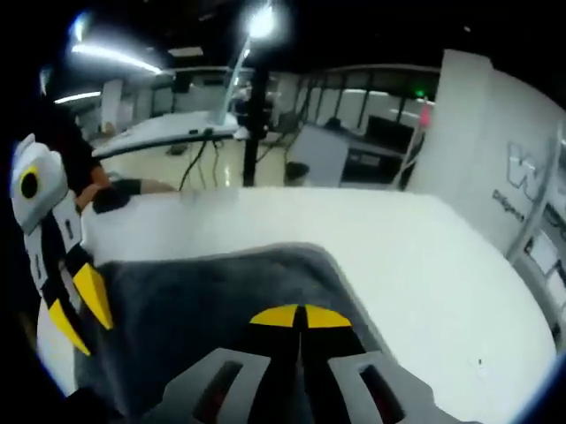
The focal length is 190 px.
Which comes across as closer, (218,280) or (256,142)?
(218,280)

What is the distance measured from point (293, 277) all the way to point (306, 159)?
2301 millimetres

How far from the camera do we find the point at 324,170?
206.7 centimetres

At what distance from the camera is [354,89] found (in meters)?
3.342

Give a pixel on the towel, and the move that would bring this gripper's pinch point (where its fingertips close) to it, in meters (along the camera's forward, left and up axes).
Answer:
(203, 300), offset (0.027, 0.100, -0.023)

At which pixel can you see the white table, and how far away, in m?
[416,257], 0.279 m

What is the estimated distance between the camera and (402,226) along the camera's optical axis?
0.363m

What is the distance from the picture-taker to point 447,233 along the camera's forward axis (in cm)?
39.2

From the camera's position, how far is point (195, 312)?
0.467ft

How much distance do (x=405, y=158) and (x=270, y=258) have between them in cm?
242.7

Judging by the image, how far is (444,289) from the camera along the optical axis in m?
0.220

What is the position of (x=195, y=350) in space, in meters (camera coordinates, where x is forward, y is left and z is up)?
(0.112, 0.083, -0.109)

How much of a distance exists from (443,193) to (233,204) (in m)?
2.349

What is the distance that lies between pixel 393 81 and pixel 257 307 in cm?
406.1

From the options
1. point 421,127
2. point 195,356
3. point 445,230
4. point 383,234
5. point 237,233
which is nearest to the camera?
point 195,356

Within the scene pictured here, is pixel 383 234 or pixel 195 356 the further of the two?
pixel 383 234

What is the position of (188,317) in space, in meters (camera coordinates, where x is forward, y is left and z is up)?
(0.135, 0.098, -0.089)

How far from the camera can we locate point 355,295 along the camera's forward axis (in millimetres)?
196

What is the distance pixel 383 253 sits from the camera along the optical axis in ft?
0.901
